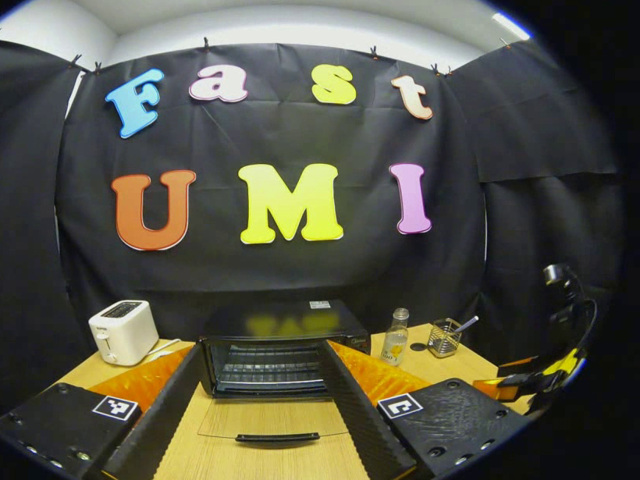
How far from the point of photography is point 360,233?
0.809 metres

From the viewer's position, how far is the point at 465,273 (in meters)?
0.903

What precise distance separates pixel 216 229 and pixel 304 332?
459mm

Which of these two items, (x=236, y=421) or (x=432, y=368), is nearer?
(x=236, y=421)

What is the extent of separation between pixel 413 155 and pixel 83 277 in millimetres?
1312

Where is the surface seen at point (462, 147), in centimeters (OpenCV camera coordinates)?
(66.0, -45.0, 90.6)

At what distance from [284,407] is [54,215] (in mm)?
930

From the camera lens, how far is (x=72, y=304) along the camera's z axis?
0.519 metres

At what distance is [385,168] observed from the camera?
845 mm

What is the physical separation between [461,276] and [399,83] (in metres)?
0.946

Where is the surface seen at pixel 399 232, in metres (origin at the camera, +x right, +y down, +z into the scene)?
(0.277, -0.030, 0.836)

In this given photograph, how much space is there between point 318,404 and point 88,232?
0.869m

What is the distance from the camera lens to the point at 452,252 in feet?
2.950

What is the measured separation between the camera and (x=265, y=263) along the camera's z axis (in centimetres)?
73.4

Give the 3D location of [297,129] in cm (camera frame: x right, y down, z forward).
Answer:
(-5.8, -42.9, 77.5)

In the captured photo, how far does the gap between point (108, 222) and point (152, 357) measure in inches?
20.02

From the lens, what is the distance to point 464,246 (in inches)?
35.63

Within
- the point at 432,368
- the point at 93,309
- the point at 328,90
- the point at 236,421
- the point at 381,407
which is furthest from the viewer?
the point at 328,90

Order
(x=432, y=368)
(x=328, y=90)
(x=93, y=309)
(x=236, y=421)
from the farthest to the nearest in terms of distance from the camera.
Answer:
(x=328, y=90)
(x=93, y=309)
(x=432, y=368)
(x=236, y=421)

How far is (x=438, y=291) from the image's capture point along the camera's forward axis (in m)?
0.885

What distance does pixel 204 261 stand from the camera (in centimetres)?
68.8

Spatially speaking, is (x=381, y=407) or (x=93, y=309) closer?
(x=381, y=407)

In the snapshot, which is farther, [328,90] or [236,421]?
[328,90]
